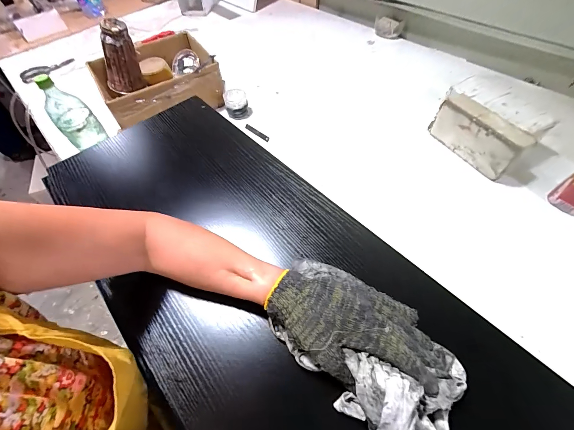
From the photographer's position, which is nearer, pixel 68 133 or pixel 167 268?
pixel 167 268

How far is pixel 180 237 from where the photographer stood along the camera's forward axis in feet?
1.05

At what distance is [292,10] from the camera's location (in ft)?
4.26

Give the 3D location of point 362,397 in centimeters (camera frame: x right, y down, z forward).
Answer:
(6.5, 15.7, 23.1)

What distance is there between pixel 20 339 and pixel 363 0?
148.2 centimetres

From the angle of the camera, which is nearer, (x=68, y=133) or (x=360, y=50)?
(x=68, y=133)

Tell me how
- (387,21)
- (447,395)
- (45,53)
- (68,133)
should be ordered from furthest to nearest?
(45,53) → (387,21) → (68,133) → (447,395)

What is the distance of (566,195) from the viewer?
557mm

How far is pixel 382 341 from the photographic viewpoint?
248mm

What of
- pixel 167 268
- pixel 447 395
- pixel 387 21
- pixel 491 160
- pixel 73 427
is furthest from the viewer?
pixel 387 21

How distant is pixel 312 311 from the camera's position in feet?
0.86

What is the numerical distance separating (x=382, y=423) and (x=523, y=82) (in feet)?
3.58

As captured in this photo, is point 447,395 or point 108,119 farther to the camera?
point 108,119

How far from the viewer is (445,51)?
104.3cm

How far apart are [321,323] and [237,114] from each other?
711mm

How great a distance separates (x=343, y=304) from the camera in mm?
267

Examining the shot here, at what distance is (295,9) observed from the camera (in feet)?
4.26

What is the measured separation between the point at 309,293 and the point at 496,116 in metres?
0.64

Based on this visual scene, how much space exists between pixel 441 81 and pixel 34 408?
128.1 cm

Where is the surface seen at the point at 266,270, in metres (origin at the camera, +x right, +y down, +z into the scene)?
(-0.023, 0.064, 0.311)

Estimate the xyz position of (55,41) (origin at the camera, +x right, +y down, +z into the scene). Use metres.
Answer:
(-1.066, -0.801, 1.244)

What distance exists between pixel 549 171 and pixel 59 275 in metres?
0.93

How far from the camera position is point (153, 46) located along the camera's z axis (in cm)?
98.7
